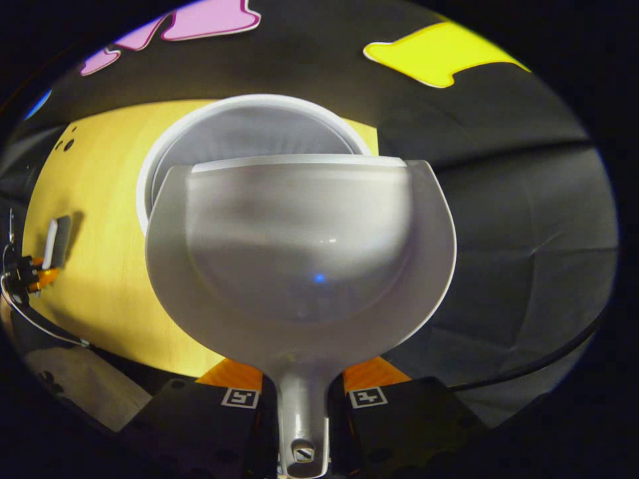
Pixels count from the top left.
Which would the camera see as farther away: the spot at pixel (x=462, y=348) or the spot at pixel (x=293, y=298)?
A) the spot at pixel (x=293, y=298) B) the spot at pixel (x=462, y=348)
B) the spot at pixel (x=462, y=348)
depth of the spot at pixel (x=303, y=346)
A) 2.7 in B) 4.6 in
B) 4.6 in
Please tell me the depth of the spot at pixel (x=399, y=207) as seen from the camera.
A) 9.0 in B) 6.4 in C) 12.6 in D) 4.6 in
B) 6.4 in
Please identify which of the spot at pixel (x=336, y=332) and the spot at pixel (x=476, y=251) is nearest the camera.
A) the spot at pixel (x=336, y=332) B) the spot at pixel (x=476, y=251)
A) the spot at pixel (x=336, y=332)
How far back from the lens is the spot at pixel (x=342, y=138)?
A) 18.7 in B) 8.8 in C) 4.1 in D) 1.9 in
B) 8.8 in
